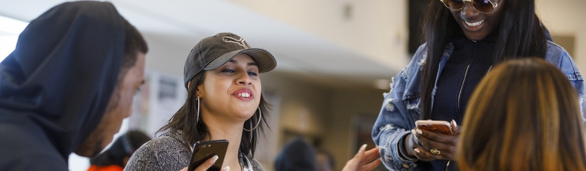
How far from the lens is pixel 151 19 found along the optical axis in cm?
585

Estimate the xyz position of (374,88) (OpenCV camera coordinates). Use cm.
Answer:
(141, 6, 1158)

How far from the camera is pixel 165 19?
19.2 ft

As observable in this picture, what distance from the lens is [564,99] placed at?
1.24 meters

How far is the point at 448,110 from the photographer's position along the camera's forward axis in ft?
6.99

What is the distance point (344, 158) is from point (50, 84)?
11.6 metres

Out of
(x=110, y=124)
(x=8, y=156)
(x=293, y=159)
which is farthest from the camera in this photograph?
(x=293, y=159)

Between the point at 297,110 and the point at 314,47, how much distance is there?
4.28m

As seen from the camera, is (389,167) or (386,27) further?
(386,27)

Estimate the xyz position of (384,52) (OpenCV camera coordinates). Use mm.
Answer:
(1140, -414, 8281)

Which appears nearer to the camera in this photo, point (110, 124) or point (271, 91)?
point (110, 124)

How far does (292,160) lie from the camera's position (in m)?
5.04

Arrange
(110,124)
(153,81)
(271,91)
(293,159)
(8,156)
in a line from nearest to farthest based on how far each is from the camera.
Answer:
(8,156), (110,124), (293,159), (153,81), (271,91)

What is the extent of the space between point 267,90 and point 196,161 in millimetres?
7823

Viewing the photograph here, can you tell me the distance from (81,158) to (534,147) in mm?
5606

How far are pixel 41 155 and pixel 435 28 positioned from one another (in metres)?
1.40

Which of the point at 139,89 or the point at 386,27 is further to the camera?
the point at 386,27

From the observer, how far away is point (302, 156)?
506cm

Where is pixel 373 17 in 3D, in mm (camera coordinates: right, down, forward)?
(944, -803, 7805)

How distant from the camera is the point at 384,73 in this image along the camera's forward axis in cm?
912

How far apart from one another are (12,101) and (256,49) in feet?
3.00

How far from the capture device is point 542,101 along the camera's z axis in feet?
4.01

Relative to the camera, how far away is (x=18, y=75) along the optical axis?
141cm
